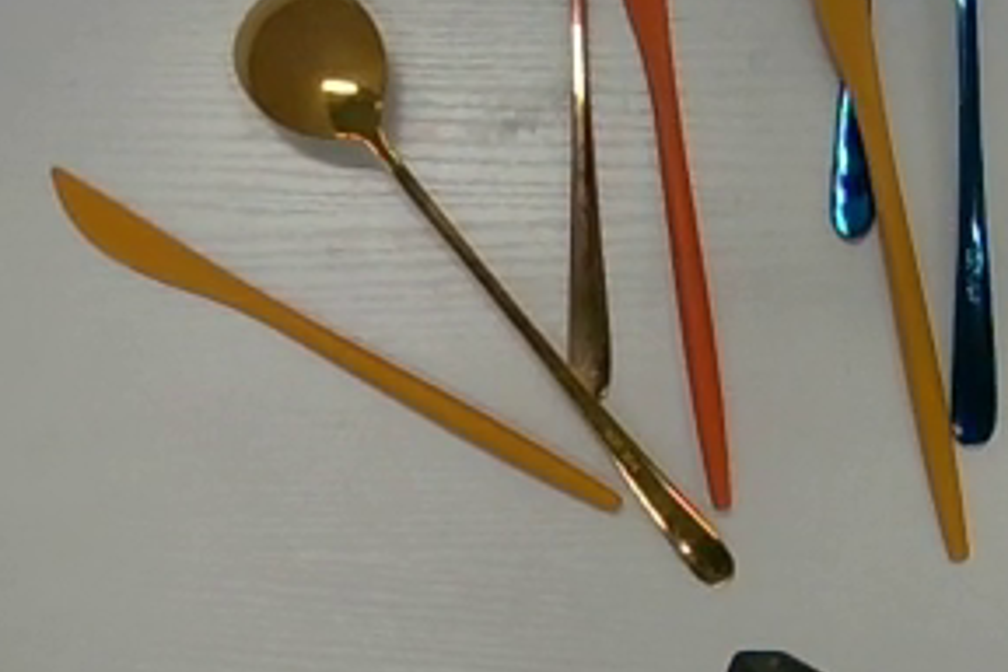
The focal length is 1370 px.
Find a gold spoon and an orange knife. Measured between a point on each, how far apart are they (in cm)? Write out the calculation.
Gold spoon: at (306, 50), depth ≈ 37.5 cm
Orange knife: at (113, 225), depth ≈ 39.3 cm
Offset across the image ≈ 7.1 cm
Depth offset = 39.3 - 37.5 = 1.8 cm
Distance = √(offset across the image² + depth offset²) = √(7.1² + 1.8²) = 7.3 cm
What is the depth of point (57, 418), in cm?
39.6
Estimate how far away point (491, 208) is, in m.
0.377
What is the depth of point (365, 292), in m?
0.382
